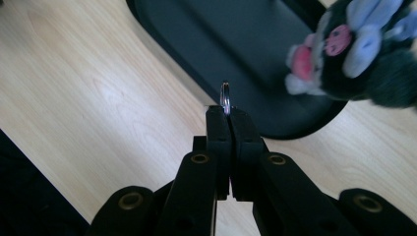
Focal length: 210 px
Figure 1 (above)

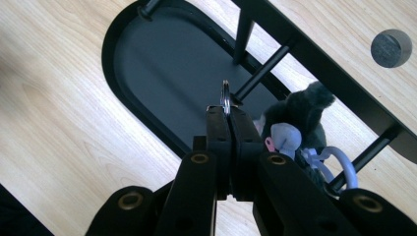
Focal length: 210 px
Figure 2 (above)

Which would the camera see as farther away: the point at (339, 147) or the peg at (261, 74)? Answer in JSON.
{"result": "point at (339, 147)"}

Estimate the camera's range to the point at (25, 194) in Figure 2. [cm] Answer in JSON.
{"result_cm": 32.1}

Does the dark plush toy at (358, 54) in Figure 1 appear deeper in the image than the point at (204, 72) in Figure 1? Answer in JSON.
{"result": false}

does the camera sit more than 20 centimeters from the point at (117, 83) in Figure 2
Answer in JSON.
{"result": true}

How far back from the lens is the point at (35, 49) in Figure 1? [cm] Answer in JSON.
{"result_cm": 28.1}

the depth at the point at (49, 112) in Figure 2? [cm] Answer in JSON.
{"result_cm": 31.3}

